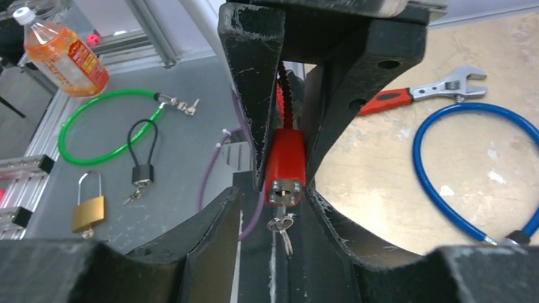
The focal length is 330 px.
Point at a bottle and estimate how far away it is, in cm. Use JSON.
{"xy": [63, 58], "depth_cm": 63.3}
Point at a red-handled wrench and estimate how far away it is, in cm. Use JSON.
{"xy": [451, 87], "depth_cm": 52.7}
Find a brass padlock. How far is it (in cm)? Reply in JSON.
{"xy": [88, 216], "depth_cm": 52.9}
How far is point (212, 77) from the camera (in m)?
0.678
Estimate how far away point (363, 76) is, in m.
0.124
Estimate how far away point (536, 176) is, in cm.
42.9
